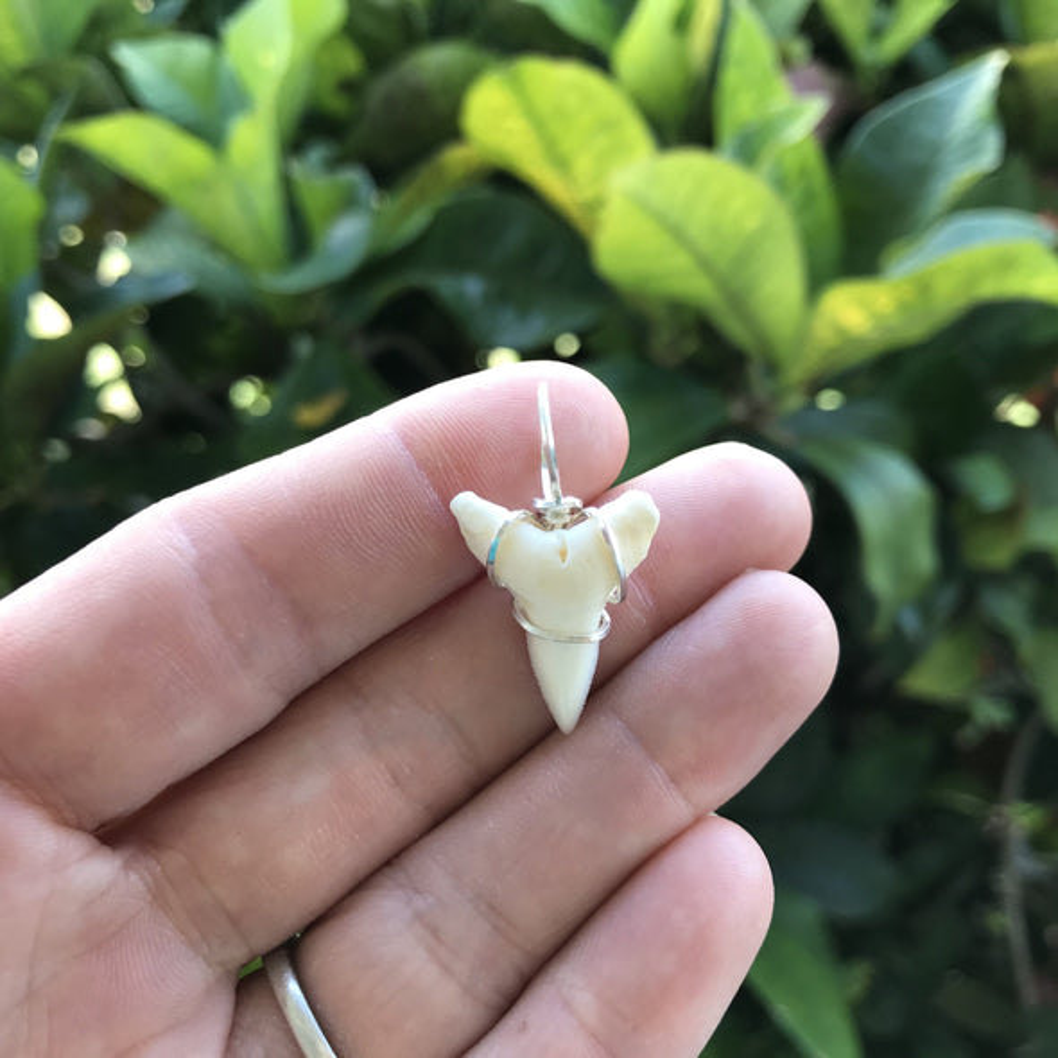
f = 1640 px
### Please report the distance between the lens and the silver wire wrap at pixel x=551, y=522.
16.7 centimeters

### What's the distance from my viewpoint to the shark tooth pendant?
16.6 centimeters

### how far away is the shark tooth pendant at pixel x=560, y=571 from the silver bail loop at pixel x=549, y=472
1.0 centimeters

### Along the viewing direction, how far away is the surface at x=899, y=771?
22.0 centimeters

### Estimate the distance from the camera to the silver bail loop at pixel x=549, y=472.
16.6 centimeters

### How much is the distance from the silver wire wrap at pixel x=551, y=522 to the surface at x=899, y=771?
7.9 centimeters

